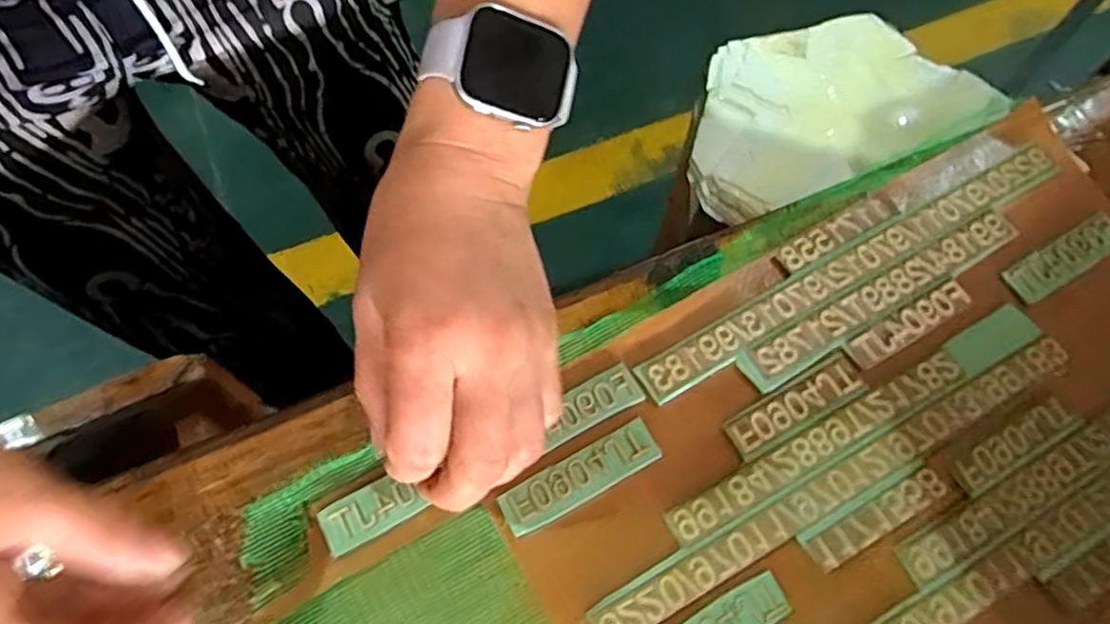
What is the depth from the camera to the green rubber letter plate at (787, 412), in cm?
31.1
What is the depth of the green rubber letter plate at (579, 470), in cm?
30.0
